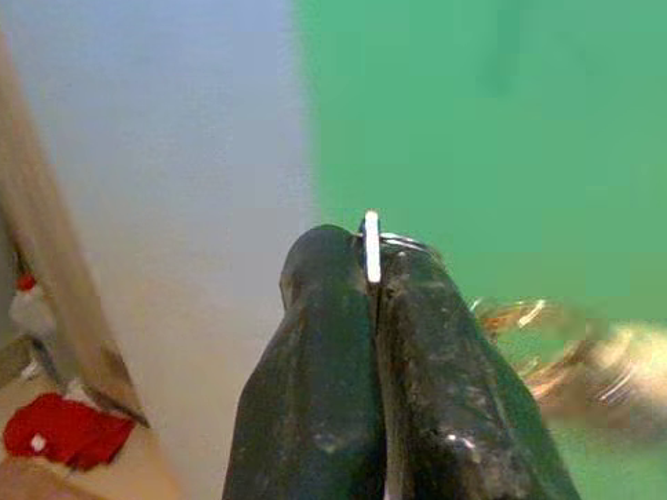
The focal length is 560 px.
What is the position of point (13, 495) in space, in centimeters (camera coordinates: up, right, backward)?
(-43.5, -56.9, -98.5)

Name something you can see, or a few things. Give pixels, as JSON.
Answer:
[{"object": "thin silver ring", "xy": [371, 245]}, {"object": "small red cloth", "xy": [66, 430]}]

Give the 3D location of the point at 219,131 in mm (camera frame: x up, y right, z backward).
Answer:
(62, -60, -289)

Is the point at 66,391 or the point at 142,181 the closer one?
the point at 142,181

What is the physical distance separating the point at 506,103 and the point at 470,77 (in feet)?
0.06

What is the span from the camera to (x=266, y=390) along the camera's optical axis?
64 millimetres

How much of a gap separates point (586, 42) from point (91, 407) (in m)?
1.15

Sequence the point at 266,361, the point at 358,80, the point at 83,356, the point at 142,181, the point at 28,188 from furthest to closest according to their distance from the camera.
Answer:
the point at 83,356, the point at 28,188, the point at 142,181, the point at 358,80, the point at 266,361

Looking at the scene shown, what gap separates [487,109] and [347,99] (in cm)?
6.1

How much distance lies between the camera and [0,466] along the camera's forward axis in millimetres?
1043

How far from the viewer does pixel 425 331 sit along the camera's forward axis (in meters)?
0.07

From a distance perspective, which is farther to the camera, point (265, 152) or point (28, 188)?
point (28, 188)

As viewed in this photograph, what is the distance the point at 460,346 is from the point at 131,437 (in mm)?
1140

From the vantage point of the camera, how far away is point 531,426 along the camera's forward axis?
0.194 feet

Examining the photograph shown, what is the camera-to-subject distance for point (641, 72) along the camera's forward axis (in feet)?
0.60

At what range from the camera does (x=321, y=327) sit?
6.9 cm

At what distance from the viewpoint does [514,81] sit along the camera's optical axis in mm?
203

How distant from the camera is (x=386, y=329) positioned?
7.5cm
